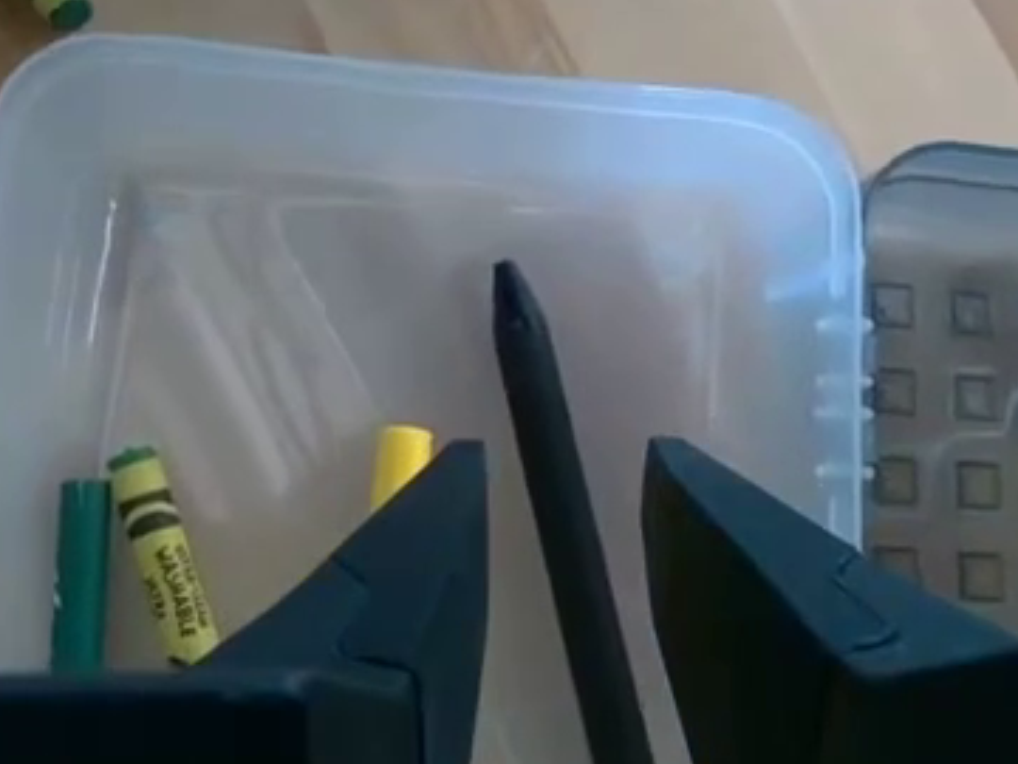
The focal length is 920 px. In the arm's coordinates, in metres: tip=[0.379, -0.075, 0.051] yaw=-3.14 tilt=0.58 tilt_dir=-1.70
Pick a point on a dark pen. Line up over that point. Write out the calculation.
Dark pen: pixel (533, 414)
Spot straight below the gripper: (501, 487)
Gap right in the picture ≈ 0.005 m
Gap up in the picture ≈ 0.013 m
Picture right, in the arm's axes = (cos(yaw), sin(yaw)) = (cos(-3.14), sin(-3.14)) = (-1.000, -0.002)
Picture up, in the arm's axes = (-sin(yaw), cos(yaw)) = (0.002, -1.000)
Move = gap right × picture right + gap up × picture up = 0.005 × (-1.000, -0.002) + 0.013 × (0.002, -1.000) = (-0.005, -0.013) m
Goal = tip + move = (0.379, -0.075) + (-0.005, -0.013) = (0.374, -0.088) m
Length of the move = √((-0.005)² + (-0.013)²) = 0.014 m
Lined up before the move (within 0.02 m)? 0.014 < 0.02, so yes
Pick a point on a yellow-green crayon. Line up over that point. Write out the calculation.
Yellow-green crayon: pixel (156, 547)
Spot straight below the gripper: (501, 487)
Gap right in the picture ≈ -0.058 m
Gap up in the picture ≈ -0.011 m
Picture right, in the arm's axes = (cos(yaw), sin(yaw)) = (cos(-3.14), sin(-3.14)) = (-1.000, -0.002)
Picture up, in the arm's axes = (-sin(yaw), cos(yaw)) = (0.002, -1.000)
Move = gap right × picture right + gap up × picture up = -0.058 × (-1.000, -0.002) + (-0.011) × (0.002, -1.000) = (0.058, 0.011) m
Goal = tip + move = (0.379, -0.075) + (0.058, 0.011) = (0.437, -0.064) m
Length of the move = √(0.058² + 0.011²) = 0.059 m
Lined up before the move (within 0.02 m)? 0.059 ≥ 0.02, so no
